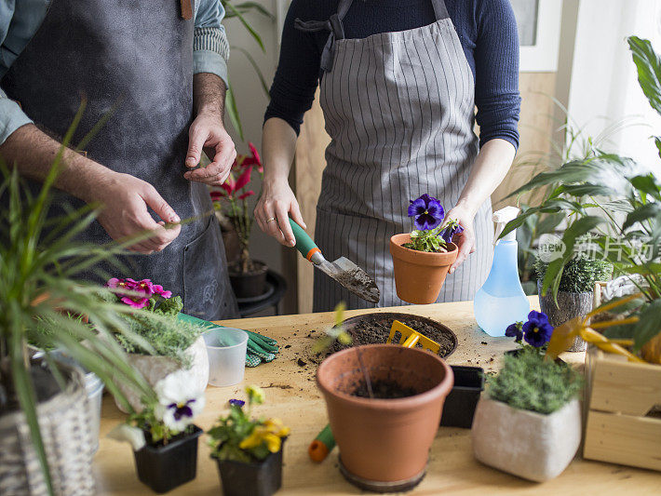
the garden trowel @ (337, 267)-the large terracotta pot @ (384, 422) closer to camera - the large terracotta pot
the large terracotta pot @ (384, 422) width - 0.20 m
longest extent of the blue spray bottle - 0.24 m
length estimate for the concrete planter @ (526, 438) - 0.15 m
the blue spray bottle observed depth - 1.48 m
